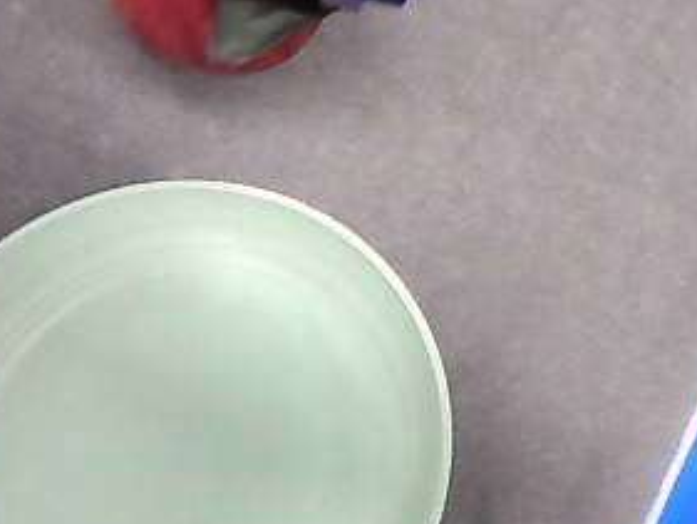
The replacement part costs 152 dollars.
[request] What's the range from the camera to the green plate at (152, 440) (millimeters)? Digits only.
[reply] 418
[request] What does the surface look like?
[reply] It is a plain, greyish surface.
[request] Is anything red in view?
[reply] Yes, there is something red at the top edge.
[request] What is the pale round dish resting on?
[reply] The pale round dish is on the grey surface.
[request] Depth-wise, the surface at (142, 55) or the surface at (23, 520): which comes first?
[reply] surface at (23, 520)
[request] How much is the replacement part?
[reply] 152 dollars
